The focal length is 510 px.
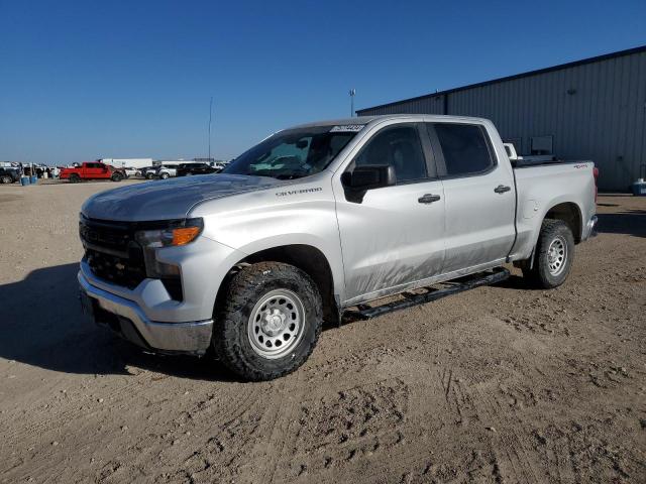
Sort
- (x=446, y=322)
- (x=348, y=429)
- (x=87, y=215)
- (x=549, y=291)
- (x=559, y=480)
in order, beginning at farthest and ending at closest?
1. (x=549, y=291)
2. (x=446, y=322)
3. (x=87, y=215)
4. (x=348, y=429)
5. (x=559, y=480)

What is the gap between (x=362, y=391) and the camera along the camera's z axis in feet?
11.3

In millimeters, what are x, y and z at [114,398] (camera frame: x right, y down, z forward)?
(-1410, 1062, 3463)

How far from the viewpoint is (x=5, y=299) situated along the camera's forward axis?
19.0ft

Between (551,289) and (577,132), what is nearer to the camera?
(551,289)

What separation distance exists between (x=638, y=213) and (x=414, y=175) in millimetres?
11036

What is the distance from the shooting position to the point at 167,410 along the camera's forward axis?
3287 millimetres

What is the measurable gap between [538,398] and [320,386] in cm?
142

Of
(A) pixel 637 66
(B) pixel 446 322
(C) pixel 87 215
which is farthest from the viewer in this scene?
(A) pixel 637 66

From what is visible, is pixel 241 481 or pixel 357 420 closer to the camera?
pixel 241 481

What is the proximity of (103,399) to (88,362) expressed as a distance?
2.47ft

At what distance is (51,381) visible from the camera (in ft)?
12.4

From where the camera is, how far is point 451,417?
3.07 meters

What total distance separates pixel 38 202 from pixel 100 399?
58.7ft

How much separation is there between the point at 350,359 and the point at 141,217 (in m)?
1.91

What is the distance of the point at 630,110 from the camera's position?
18.7 meters

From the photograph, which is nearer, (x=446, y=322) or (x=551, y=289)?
(x=446, y=322)

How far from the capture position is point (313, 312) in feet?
12.3

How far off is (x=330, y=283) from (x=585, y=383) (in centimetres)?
188

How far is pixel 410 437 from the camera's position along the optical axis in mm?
2869

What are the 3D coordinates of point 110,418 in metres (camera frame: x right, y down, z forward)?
(-1.33, 1.11, 3.21)

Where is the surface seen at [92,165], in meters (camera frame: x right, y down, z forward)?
(-20.28, -6.70, 45.00)

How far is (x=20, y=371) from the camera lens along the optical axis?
3.95m
